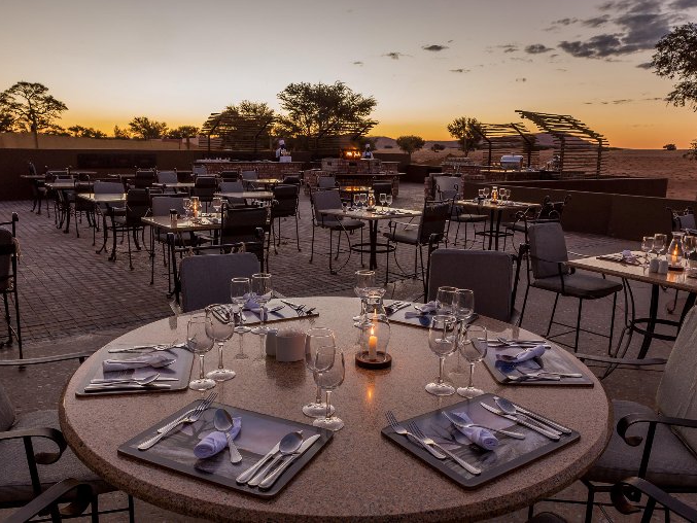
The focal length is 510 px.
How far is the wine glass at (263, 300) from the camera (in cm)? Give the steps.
Edges: (260, 273), (266, 333)
Actual span across the view ≈ 27.0 cm
Span in the image = √((266 − 260)² + (333 − 273)²) = 60 px
Depth = focal length × actual span / span in the image = 510 × 27.0 / 60 = 229.5 cm
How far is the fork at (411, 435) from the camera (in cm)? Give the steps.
Edges: (385, 413), (444, 460)
Actual span across the view ≈ 19.8 cm
Span in the image = √((444 − 385)² + (460 − 413)²) = 75 px
Depth = focal length × actual span / span in the image = 510 × 19.8 / 75 = 134.6 cm
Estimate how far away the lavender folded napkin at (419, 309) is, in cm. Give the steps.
Edges: (405, 315), (436, 306)
Actual span across the view ≈ 15.5 cm
Span in the image = √((436 − 405)² + (315 − 306)²) = 32 px
Depth = focal length × actual span / span in the image = 510 × 15.5 / 32 = 247.0 cm
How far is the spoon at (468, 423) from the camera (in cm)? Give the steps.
Edges: (445, 417), (523, 434)
Actual span across the view ≈ 21.6 cm
Span in the image = √((523 − 445)² + (434 − 417)²) = 80 px
Depth = focal length × actual span / span in the image = 510 × 21.6 / 80 = 137.7 cm
